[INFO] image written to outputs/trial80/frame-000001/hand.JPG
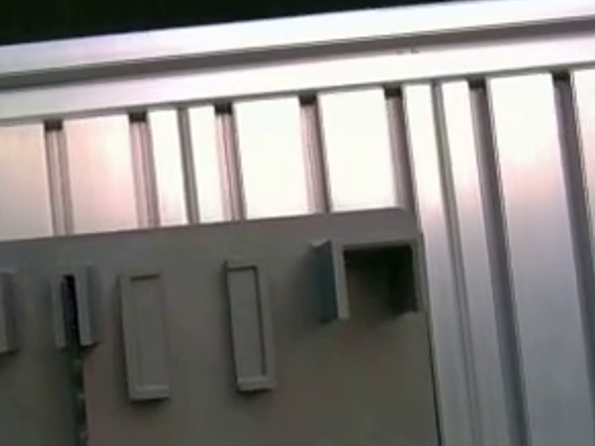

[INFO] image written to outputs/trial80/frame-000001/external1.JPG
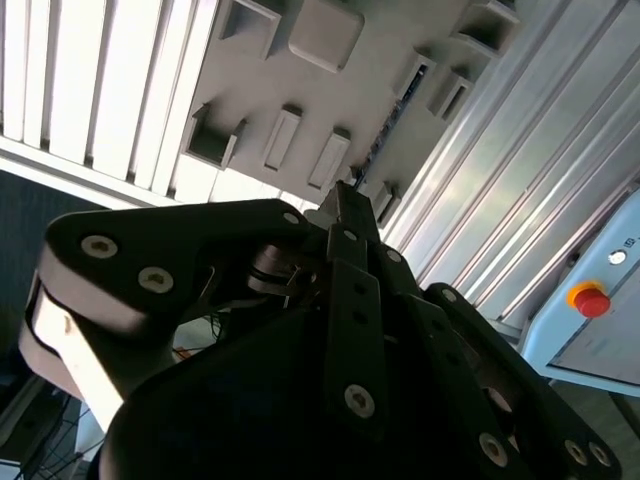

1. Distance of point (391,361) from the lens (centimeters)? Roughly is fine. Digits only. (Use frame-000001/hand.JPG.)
37
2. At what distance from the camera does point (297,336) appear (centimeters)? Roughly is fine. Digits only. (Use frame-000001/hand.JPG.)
37
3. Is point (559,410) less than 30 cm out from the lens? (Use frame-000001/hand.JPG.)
No
